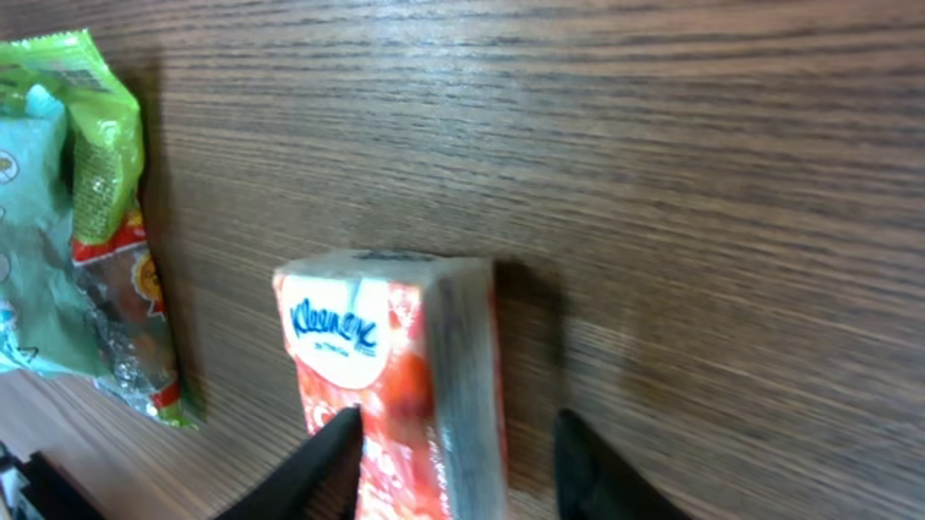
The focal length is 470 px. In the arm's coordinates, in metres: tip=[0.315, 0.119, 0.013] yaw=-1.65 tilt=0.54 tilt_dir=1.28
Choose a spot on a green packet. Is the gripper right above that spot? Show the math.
Green packet: pixel (55, 59)
Spot straight below the gripper: (457, 430)
Error right in the picture ≈ -0.167 m
Error up in the picture ≈ 0.078 m
Picture right, in the arm's axes = (cos(yaw), sin(yaw)) = (cos(-1.65), sin(-1.65)) = (-0.079, -0.997)
Picture up, in the arm's axes = (-sin(yaw), cos(yaw)) = (0.997, -0.079)
Move = error right * picture right + error up * picture up = -0.167 * (-0.079, -0.997) + 0.078 * (0.997, -0.079) = (0.091, 0.160) m
Target = tip + move = (0.315, 0.119) + (0.091, 0.160) = (0.406, 0.279) m
Distance to move = sqrt(0.091^2 + 0.160^2) = 0.184 m
Lined up (within 0.02 m)? 0.184 >= 0.02, so no
